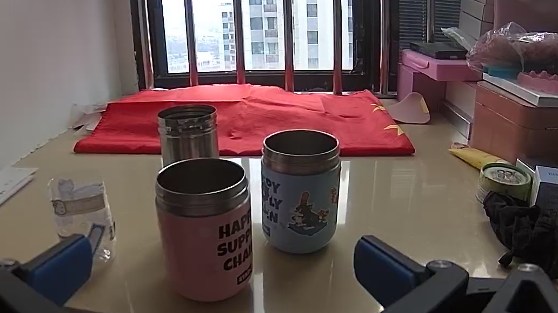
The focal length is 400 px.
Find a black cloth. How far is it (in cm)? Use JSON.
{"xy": [526, 232], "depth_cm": 33.3}
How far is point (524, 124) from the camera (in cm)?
48.3
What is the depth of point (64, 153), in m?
0.769
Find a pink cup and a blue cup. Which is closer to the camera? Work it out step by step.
Pink cup: pixel (205, 230), depth ≈ 31.6 cm
Blue cup: pixel (300, 190), depth ≈ 38.0 cm
Depths: 31.6 < 38.0
Closer to the camera: pink cup
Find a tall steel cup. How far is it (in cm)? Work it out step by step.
Pixel: (188, 133)
Endpoints: (159, 137), (216, 131)
Span in pixels = √((216 − 159)² + (137 − 131)²) = 57 px
True span ≈ 6.0 cm
Distance = focal length × true span / span in pixels = 400 × 6.0 / 57 = 42.1 cm
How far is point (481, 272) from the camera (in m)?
0.345
